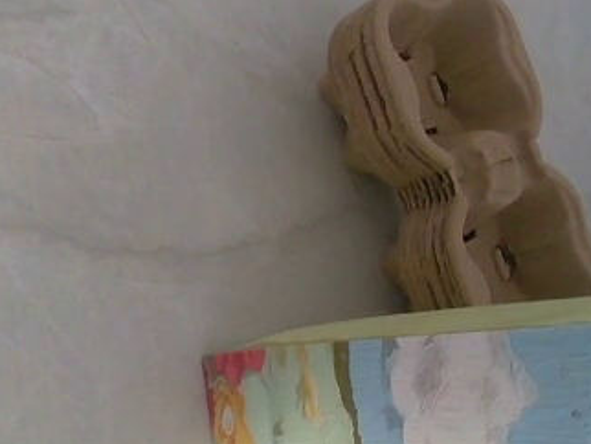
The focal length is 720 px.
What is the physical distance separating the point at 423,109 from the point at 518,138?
55 mm

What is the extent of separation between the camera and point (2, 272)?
315 millimetres

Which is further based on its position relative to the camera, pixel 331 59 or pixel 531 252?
pixel 531 252

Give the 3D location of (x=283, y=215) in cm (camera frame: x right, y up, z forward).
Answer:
(-0.7, 0.3, 40.7)

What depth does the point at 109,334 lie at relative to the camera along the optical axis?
0.337m

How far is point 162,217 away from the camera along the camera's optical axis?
36.5 centimetres

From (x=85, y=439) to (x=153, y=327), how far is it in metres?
0.063

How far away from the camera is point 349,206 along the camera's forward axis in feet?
1.425

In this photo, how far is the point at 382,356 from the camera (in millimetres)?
230

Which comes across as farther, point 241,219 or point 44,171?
point 241,219

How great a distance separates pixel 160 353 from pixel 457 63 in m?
0.236

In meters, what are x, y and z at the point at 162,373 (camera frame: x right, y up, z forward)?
(-0.065, -0.075, 0.347)

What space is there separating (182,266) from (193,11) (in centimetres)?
14.4

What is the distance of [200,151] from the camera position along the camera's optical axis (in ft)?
1.268

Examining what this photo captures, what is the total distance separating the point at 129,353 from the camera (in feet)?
1.116

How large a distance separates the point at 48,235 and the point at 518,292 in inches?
10.53

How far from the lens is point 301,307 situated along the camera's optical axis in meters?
0.401

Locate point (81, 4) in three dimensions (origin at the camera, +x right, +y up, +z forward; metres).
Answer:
(-0.110, 0.112, 0.367)

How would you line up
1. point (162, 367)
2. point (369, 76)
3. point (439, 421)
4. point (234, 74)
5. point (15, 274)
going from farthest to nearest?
point (234, 74), point (369, 76), point (162, 367), point (15, 274), point (439, 421)

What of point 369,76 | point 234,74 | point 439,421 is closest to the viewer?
point 439,421

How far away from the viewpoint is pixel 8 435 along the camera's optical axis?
0.988 feet

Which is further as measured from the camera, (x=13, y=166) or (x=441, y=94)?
(x=441, y=94)

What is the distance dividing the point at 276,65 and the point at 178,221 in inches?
4.61
